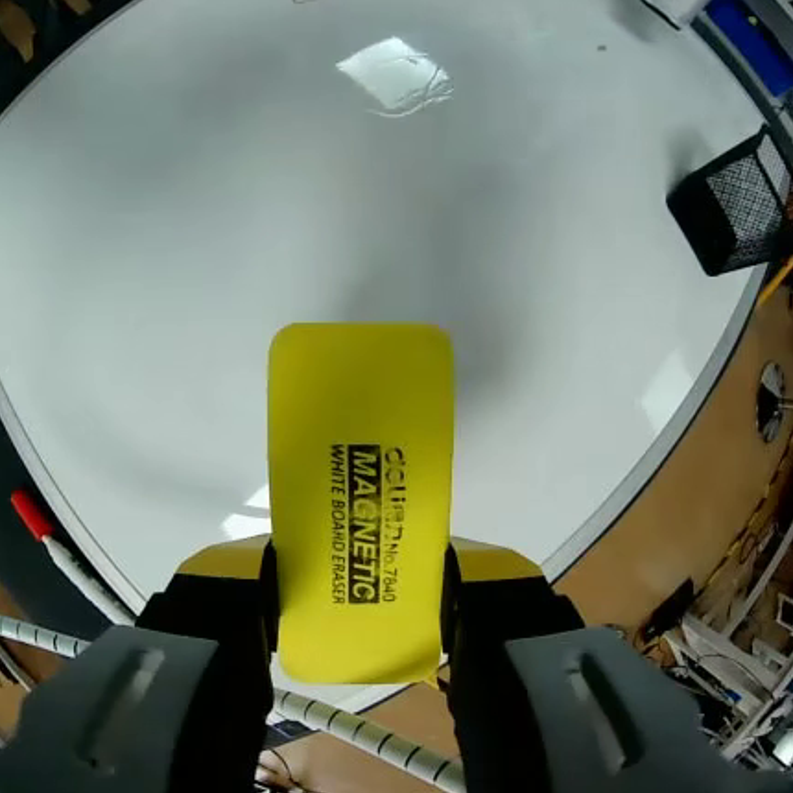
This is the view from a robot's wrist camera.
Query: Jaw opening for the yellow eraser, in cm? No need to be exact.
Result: 4 cm
